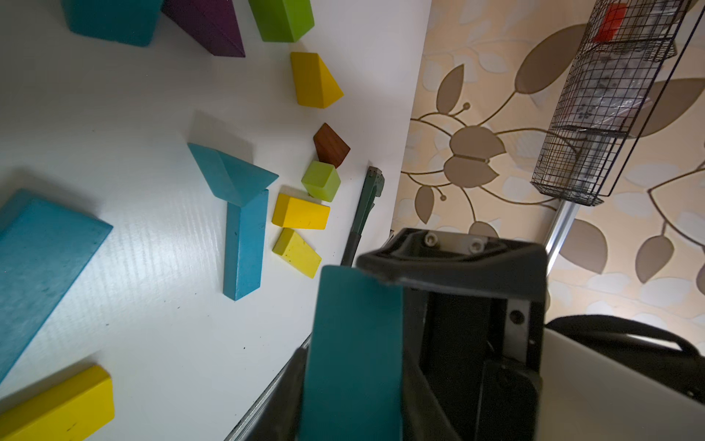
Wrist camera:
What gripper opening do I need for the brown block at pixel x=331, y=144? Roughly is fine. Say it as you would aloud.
forty-two millimetres
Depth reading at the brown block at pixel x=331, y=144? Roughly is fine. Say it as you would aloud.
two hundred eighty-three millimetres
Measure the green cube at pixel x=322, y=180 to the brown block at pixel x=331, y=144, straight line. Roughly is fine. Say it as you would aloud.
forty-four millimetres
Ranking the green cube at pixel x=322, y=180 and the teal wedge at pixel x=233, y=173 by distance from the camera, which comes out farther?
the green cube
